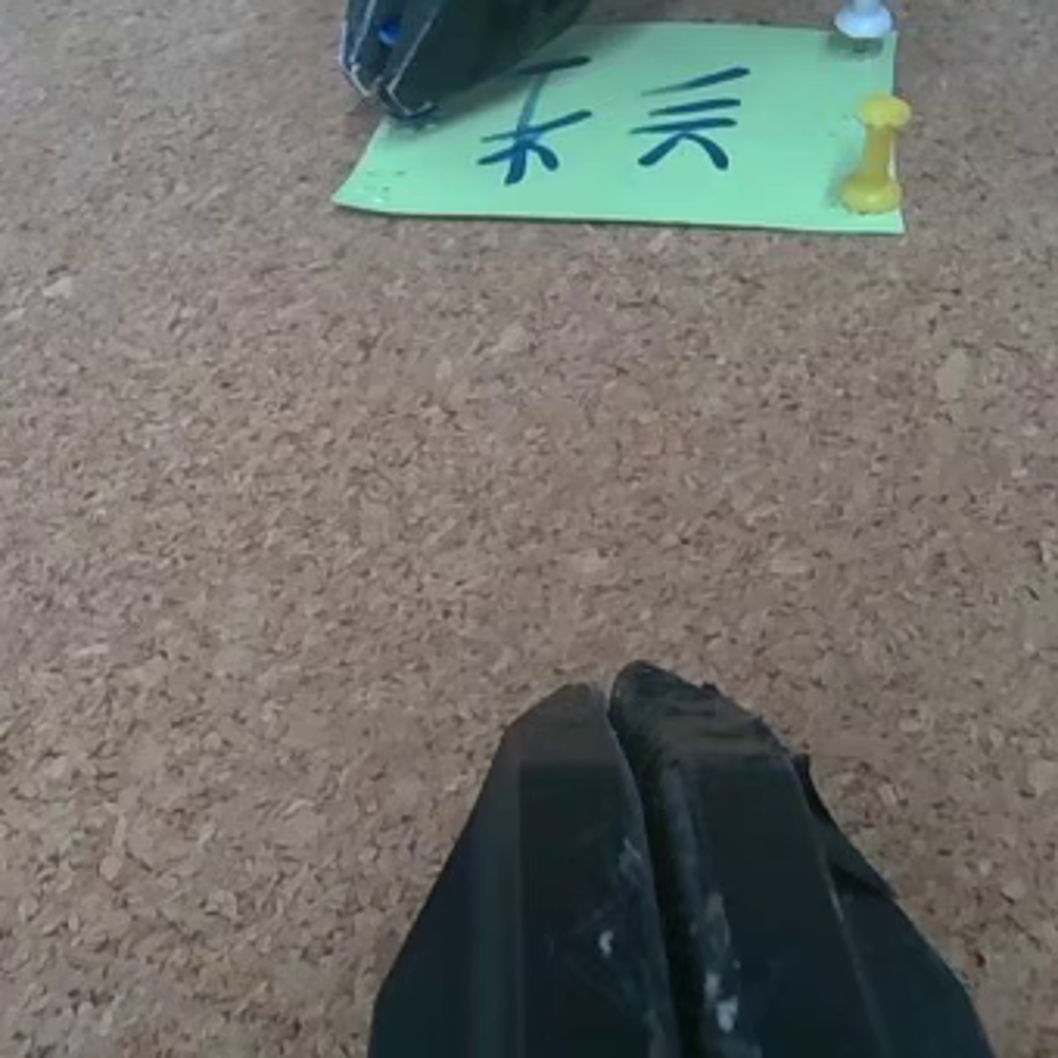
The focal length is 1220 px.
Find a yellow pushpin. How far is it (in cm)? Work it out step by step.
Pixel: (872, 191)
Edge pixels: (868, 214), (882, 93)
Apparent span = √((882 − 868)² + (214 − 93)²) = 122 px
Real span ≈ 1.4 cm
Distance from the camera = focal length × real span ÷ apparent span = 1220 × 1.4 ÷ 122 = 14.0 cm
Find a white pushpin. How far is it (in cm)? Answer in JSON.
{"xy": [866, 20], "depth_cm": 17.1}
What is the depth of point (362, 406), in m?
0.137
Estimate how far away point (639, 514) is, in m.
0.123
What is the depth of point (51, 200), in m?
0.171
